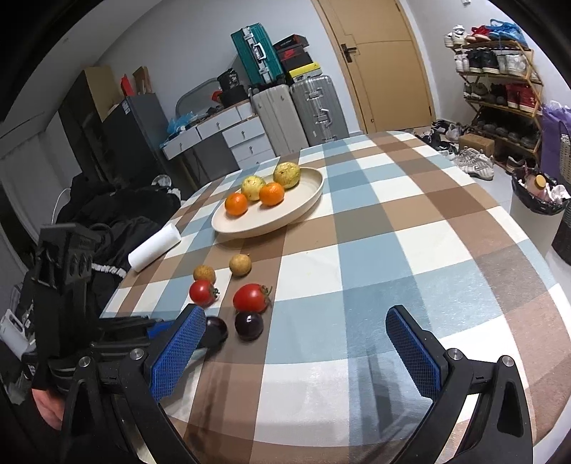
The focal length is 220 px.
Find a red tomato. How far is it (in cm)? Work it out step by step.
Pixel: (252, 298)
Opposite edges: (233, 296), (269, 298)
Size in pixels = √((269 − 233)² + (298 − 296)²) = 36 px
Actual size ≈ 3.4 cm
Depth = focal length × actual size ÷ size in pixels = 220 × 3.4 ÷ 36 = 20.8 cm
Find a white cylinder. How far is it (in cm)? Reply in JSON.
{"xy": [167, 237], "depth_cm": 38.6}
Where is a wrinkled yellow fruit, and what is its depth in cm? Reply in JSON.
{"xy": [288, 173], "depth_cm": 38.1}
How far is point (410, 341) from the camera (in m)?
0.081
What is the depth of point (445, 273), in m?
0.171
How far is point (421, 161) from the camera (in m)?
0.348
